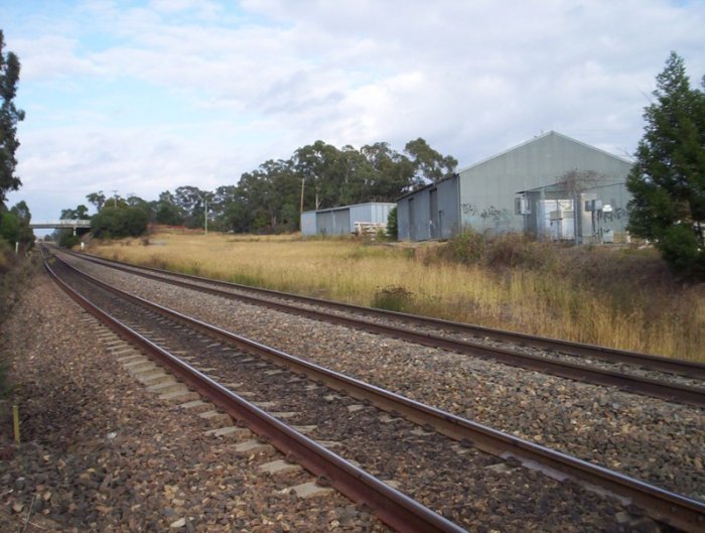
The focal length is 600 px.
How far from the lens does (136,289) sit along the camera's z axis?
22.4m

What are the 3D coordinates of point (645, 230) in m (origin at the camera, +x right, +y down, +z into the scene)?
(6.71, -0.83, 13.84)

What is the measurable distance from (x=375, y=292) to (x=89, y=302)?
8.20 m

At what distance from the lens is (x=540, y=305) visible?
13.2 meters

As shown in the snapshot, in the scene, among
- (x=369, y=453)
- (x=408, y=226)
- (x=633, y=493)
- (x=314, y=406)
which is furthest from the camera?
(x=408, y=226)

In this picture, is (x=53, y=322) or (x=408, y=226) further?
(x=408, y=226)

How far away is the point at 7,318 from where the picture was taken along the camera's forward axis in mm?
14922

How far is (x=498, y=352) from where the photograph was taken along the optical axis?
350 inches

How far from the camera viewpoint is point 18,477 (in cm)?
478

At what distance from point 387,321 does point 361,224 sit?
44.1 m

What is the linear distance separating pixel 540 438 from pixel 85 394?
5547 millimetres

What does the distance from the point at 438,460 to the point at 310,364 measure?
3.33 m

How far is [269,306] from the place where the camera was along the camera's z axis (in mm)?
15523

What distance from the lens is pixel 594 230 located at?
22359 mm

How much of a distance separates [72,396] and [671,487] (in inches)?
265

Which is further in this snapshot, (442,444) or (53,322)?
(53,322)

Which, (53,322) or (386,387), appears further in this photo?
(53,322)

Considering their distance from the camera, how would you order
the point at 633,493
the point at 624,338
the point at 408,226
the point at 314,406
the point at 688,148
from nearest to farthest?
the point at 633,493
the point at 314,406
the point at 624,338
the point at 688,148
the point at 408,226

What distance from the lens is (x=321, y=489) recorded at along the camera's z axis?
4543mm

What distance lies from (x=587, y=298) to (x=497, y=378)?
5628 millimetres

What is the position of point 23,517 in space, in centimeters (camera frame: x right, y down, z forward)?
(-222, 169, 407)

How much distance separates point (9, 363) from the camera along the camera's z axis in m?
9.81

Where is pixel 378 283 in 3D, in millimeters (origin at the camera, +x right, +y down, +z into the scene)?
(782, 522, 18375)
